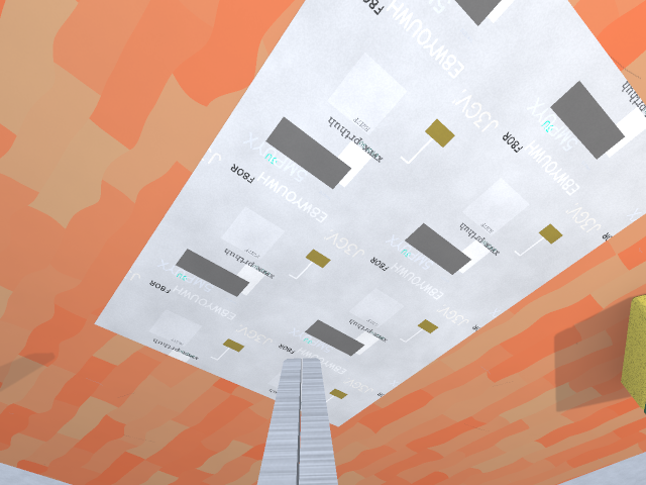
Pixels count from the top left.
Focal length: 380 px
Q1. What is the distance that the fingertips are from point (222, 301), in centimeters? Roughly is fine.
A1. 12

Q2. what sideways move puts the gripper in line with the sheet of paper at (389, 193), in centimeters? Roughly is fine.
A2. right by 4

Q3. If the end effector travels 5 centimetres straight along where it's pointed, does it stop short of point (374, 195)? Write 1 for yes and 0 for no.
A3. 1

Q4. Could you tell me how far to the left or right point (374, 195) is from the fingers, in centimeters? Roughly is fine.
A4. right by 4

